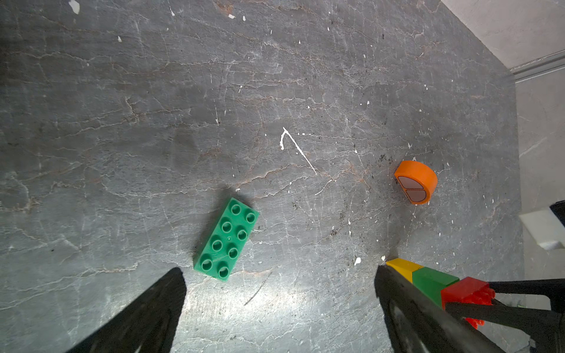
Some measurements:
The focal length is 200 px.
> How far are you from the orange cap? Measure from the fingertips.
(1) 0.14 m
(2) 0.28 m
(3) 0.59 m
(2) 0.28 m
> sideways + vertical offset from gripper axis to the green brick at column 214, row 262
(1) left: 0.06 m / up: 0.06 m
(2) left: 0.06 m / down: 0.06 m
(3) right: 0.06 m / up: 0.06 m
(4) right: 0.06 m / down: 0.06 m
(2) left: 0.06 m / down: 0.06 m
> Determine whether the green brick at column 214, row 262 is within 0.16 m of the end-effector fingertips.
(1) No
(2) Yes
(2) Yes
